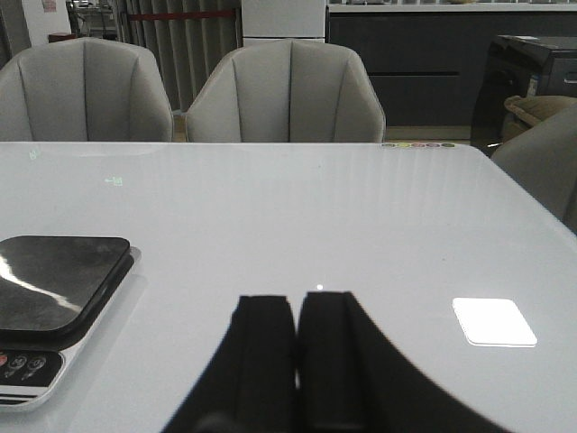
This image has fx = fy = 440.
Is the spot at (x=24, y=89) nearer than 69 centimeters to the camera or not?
Nope
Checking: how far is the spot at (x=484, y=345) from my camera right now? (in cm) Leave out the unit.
38
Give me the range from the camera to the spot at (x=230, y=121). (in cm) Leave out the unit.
113
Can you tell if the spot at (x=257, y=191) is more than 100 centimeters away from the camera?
Nope
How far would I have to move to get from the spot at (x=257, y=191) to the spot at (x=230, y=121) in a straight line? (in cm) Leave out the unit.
51
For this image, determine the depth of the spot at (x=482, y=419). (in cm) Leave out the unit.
7
